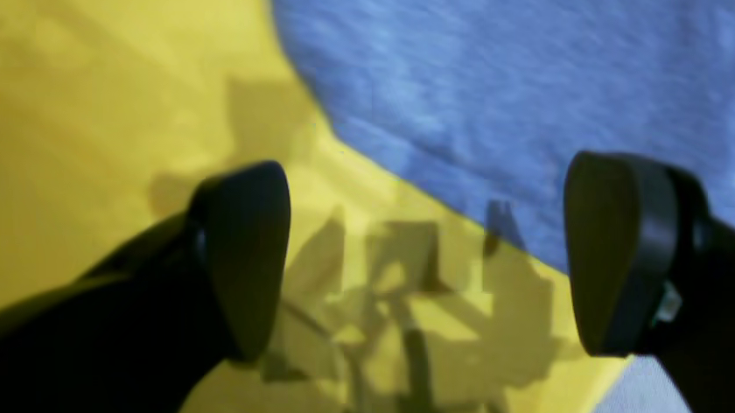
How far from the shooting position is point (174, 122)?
0.252 metres

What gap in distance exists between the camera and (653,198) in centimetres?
6.6

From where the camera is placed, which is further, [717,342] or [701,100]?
[701,100]

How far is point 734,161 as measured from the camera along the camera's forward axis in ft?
0.743

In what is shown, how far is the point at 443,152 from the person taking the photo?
234mm

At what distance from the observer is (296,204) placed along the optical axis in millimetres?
253

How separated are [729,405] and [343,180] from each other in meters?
0.202

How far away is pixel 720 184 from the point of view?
8.98 inches

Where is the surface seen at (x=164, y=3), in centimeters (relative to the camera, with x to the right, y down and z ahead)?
(-9.4, -9.6, 24.4)

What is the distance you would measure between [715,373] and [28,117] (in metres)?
0.296

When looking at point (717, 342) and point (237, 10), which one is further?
point (237, 10)

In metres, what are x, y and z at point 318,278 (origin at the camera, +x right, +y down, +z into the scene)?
(-0.025, 0.038, 0.258)

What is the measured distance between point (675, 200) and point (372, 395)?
23.0 cm

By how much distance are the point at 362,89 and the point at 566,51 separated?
0.103 meters

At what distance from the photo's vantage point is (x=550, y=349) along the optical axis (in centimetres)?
25.4

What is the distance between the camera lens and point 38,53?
253 mm

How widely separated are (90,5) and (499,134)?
20.5cm

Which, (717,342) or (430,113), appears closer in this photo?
(717,342)

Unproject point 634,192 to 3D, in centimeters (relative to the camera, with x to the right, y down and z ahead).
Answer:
(4.1, -0.2, 6.8)

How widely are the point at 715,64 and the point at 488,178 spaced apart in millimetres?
131

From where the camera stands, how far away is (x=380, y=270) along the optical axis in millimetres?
254
